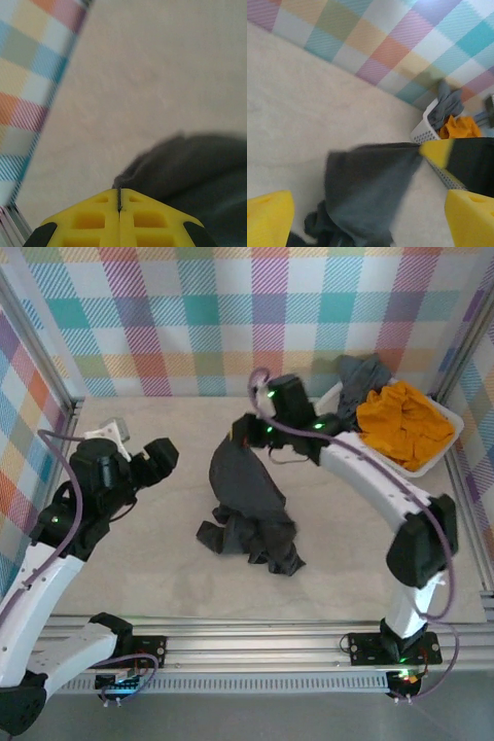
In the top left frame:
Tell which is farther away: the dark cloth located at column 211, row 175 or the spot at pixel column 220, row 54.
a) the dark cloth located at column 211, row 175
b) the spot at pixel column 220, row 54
b
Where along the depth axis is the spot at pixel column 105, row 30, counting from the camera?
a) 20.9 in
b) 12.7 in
a
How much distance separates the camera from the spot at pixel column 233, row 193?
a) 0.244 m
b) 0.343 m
a
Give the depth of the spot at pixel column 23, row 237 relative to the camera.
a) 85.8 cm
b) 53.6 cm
b
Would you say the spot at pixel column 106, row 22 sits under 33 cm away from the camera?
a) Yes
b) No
b
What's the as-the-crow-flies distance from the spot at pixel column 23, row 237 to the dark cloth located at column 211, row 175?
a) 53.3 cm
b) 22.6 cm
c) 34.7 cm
a
